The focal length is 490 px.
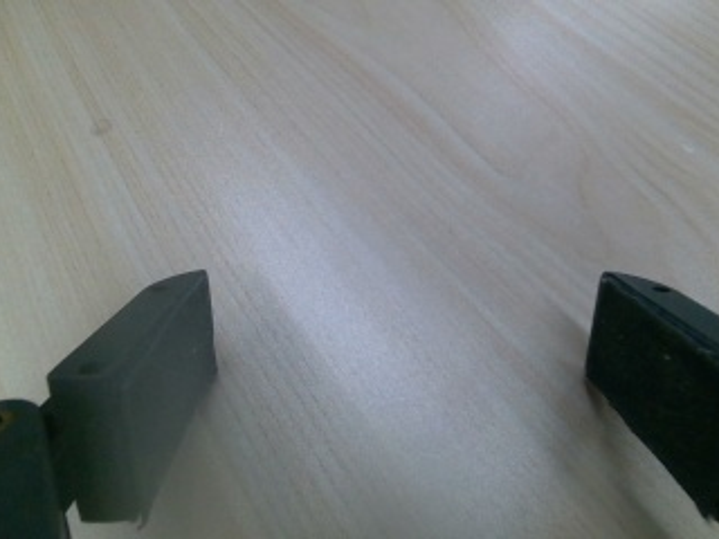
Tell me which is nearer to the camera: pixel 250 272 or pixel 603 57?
pixel 250 272

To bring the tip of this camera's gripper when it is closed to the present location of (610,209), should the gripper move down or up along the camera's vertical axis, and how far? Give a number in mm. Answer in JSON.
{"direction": "up", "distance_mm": 22}

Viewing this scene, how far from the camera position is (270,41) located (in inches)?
6.15

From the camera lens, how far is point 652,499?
93 millimetres

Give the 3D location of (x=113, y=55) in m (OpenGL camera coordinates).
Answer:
(-0.078, 0.068, -0.154)

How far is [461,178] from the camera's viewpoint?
12.9 cm

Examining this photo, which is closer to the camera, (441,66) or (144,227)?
(144,227)

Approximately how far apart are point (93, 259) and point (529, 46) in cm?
14.2

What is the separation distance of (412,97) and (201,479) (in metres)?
0.114

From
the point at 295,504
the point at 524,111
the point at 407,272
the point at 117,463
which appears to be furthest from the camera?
the point at 524,111

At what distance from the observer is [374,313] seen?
0.111 m

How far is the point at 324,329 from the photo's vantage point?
0.109m

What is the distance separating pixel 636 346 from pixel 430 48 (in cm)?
11.6

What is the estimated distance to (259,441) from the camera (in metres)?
0.098

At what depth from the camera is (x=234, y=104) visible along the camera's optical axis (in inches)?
5.62

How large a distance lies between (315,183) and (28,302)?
0.074 meters

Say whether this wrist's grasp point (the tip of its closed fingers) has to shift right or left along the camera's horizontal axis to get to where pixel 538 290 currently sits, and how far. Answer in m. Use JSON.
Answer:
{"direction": "right", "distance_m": 0.033}

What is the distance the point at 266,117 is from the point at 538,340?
95 millimetres

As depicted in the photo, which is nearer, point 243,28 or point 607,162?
point 607,162

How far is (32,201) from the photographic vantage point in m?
0.126

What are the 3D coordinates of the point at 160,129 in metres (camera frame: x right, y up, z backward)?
(-0.056, 0.040, -0.138)

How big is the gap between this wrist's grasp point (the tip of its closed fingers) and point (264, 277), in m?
0.032

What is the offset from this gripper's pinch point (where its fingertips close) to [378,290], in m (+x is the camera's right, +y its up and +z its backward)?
(-0.004, 0.001, -0.002)

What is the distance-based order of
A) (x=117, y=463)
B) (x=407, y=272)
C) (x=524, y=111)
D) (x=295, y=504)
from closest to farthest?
1. (x=117, y=463)
2. (x=295, y=504)
3. (x=407, y=272)
4. (x=524, y=111)

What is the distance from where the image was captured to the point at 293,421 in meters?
0.100

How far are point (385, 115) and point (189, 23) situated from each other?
77mm

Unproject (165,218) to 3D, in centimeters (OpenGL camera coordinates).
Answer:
(-4.9, 1.3, -12.3)
